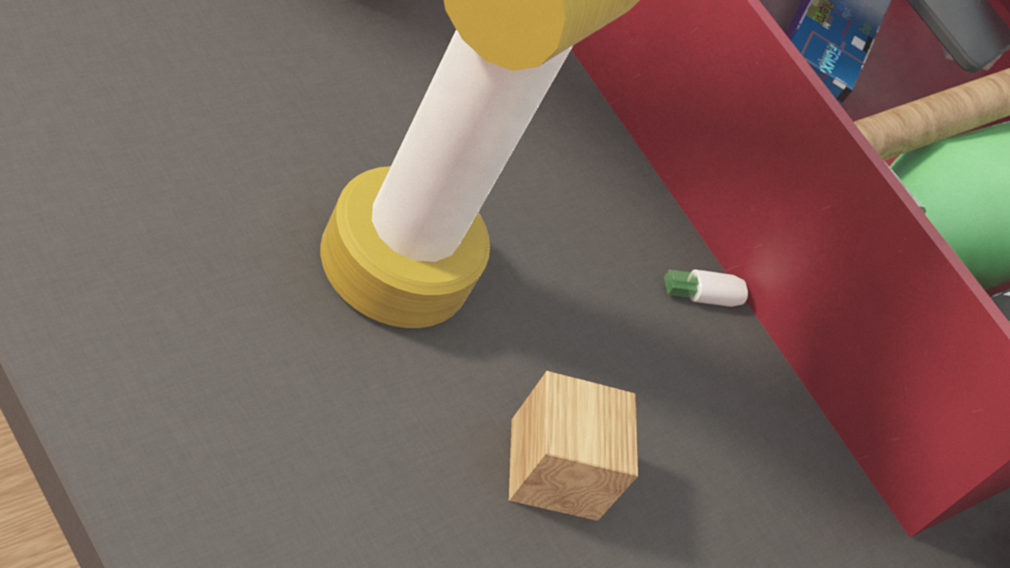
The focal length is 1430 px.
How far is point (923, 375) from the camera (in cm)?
67.9
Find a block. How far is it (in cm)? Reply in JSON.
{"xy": [573, 446], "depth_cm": 60.8}
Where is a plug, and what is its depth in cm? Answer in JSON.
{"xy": [706, 287], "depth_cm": 74.1}
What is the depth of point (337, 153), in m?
0.717
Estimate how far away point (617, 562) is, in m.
0.634
